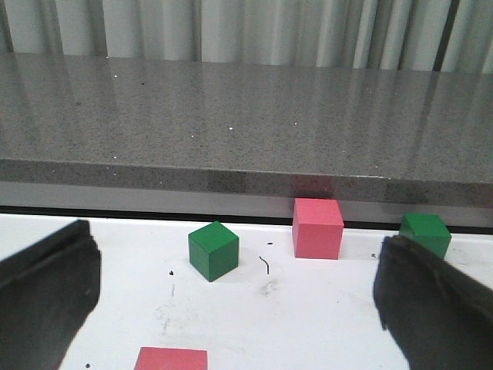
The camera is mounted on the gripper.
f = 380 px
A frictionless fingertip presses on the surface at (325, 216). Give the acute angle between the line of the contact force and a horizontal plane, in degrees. 90
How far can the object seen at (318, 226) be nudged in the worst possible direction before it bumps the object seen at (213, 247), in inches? 3.1
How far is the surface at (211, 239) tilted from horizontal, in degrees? 1
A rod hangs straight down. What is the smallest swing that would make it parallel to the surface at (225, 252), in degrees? 3
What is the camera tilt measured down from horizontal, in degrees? 32
